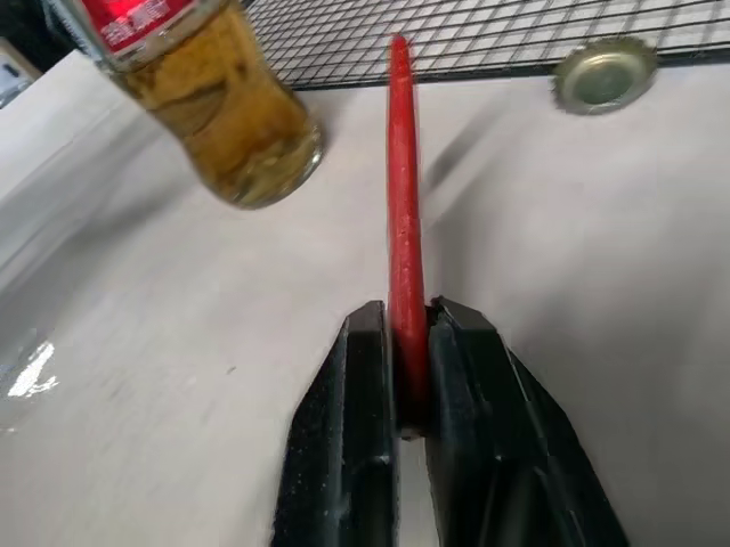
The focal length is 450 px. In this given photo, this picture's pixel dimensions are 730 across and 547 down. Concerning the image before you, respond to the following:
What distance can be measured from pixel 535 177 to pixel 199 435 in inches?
5.10

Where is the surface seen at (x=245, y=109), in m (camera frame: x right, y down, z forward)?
(-0.046, -0.065, 0.180)

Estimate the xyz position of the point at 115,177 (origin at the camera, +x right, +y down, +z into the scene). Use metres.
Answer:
(-0.156, -0.061, 0.286)

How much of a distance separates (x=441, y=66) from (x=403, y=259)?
5.78 inches

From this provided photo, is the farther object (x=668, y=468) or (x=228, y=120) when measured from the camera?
(x=228, y=120)

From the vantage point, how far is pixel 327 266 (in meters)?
0.154

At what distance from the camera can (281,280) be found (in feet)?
0.529

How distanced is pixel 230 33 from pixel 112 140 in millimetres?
216

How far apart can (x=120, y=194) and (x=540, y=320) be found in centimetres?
25.1

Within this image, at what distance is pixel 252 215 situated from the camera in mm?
196

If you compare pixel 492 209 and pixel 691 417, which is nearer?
pixel 691 417

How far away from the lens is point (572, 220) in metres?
0.123

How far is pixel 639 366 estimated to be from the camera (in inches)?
3.68

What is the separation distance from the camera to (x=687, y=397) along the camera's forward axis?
87 mm

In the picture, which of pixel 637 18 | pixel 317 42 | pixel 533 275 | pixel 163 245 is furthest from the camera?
pixel 317 42

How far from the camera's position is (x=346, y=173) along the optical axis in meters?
0.184

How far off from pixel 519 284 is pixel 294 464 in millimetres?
80

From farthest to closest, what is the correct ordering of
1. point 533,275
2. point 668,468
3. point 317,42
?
point 317,42 > point 533,275 > point 668,468

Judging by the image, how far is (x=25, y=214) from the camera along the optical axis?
313 millimetres

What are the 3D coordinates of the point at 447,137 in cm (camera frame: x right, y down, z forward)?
(3.3, -5.0, 16.6)

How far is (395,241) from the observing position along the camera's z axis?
8.7 centimetres

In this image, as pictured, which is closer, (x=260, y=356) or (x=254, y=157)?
(x=260, y=356)

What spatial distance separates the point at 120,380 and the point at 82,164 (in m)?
0.227
